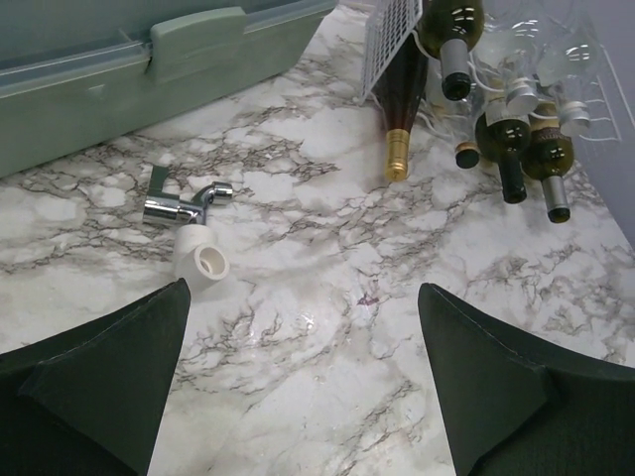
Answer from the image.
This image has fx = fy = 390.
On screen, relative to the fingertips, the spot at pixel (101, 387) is lower.
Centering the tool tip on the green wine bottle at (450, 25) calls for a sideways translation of 6.0in to the right.
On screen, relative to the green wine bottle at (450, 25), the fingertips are lower.
